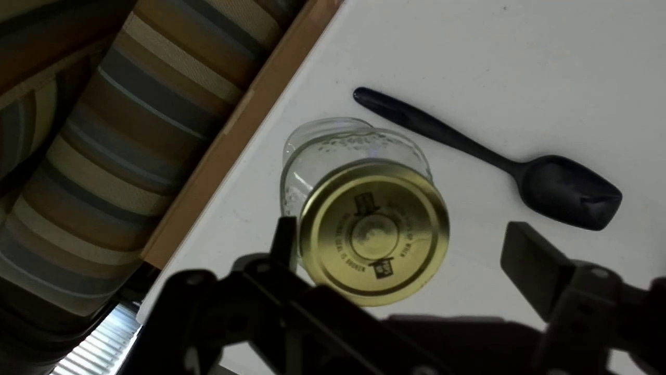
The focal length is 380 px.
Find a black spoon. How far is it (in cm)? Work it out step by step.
Location: (536, 179)
Edge pixels: (356, 101), (615, 212)
Span in pixels = √((615 − 356)² + (212 − 101)²) = 282 px
Actual span ≈ 24.3 cm
Distance from the camera = focal length × actual span / span in pixels = 380 × 24.3 / 282 = 32.7 cm
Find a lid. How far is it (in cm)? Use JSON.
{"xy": [374, 236], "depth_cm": 15.9}
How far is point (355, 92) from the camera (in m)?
0.32
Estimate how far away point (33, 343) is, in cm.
56.0
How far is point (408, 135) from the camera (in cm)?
33.2
